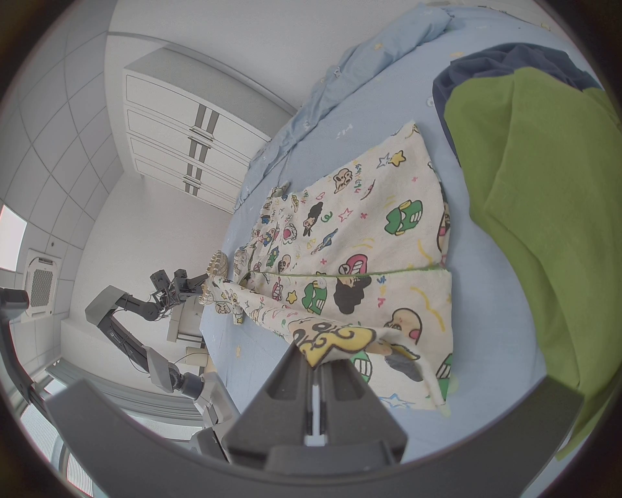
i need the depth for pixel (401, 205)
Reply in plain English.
About 17.4cm.
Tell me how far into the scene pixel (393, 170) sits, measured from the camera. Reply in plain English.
That's 18.3cm.
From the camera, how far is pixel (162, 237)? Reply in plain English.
Estimated at 260.0cm.
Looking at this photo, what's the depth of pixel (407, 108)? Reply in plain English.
That's 21.0cm.
